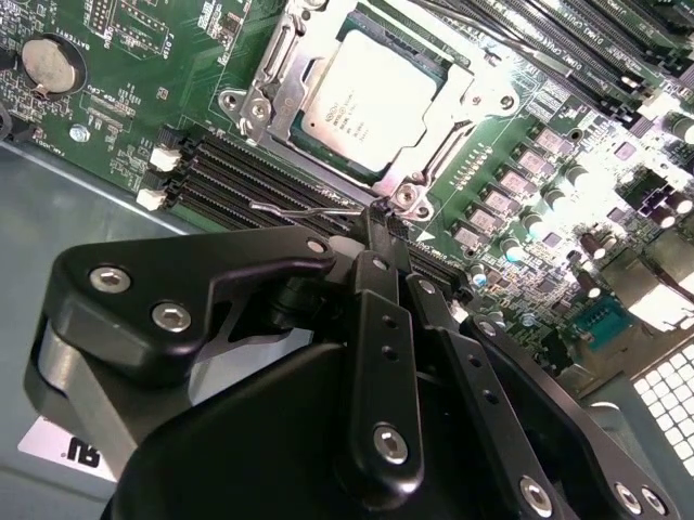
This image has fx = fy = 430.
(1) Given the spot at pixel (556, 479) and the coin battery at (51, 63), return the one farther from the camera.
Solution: coin battery at (51, 63)
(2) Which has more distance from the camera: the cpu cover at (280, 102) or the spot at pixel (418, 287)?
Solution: cpu cover at (280, 102)
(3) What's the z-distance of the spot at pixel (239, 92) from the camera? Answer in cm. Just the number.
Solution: 17.0
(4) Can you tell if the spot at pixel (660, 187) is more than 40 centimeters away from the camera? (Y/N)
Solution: N
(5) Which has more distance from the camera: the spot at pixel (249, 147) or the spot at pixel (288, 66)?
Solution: spot at pixel (249, 147)
